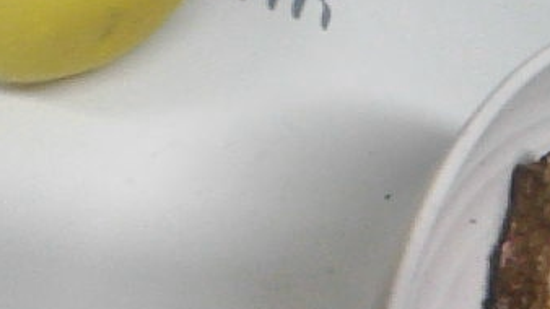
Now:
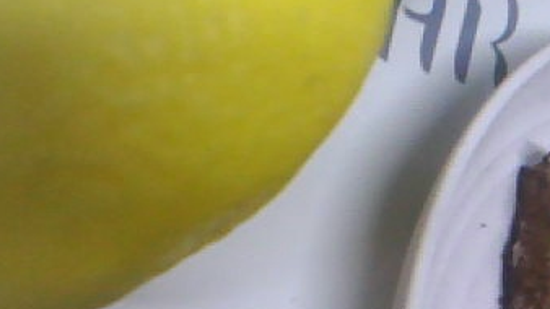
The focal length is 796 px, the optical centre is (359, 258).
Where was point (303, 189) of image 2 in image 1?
[181, 66]
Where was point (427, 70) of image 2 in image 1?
[271, 9]
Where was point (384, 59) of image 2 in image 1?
out of view
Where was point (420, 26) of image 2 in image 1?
out of view
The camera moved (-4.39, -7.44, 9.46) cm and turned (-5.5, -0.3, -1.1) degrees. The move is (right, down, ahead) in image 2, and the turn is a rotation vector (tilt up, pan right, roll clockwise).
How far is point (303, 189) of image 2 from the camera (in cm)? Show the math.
In image 1: (181, 66)
Lens distortion: small
Without the rotation = (181, 66) rotated by (5.5, 0.3, 1.1) degrees = (185, -20)
Parallax in y = -20 - 189 = -209 px
Pixels from centre = -20 - 258 = -278 px
Depth = (focal length * move down - pixels from centre * move ahead) / parallax = (796 * (-7.44) - (-278) * 9.46) / (-209) = (-5922.24 - (-2629.88)) / (-209) = -3292.36 / (-209) = 15.8 cm
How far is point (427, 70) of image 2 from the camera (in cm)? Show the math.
In image 1: (271, 9)
Lens distortion: small
Without the rotation = (271, 9) rotated by (5.5, 0.3, 1.1) degrees = (278, -79)
Parallax in x = 278 - 427 = -149 px
Pixels from centre = 278 - 359 = -81 px
Depth = (focal length * move right - pixels from centre * move ahead) / parallax = (796 * (-4.39) - (-81) * 9.46) / (-149) = (-3494.44 - (-766.26)) / (-149) = -2728.18 / (-149) = 18.3 cm
